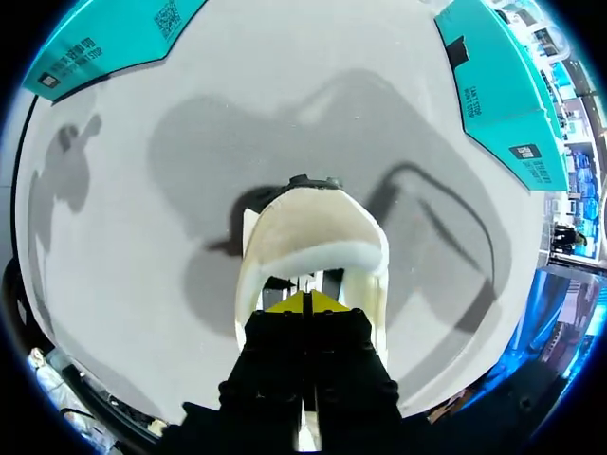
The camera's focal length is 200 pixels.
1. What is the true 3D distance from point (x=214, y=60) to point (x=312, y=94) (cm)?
~11.3 centimetres
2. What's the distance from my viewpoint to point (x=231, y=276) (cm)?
Roughly 16.6 centimetres from the viewpoint.
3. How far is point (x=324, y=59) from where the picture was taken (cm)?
Estimated at 16.3 centimetres.
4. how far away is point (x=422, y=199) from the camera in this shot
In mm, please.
Roughly 192 millimetres from the viewpoint.
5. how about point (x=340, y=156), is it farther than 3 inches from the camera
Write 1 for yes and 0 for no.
1
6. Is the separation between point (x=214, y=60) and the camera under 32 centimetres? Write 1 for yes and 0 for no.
1
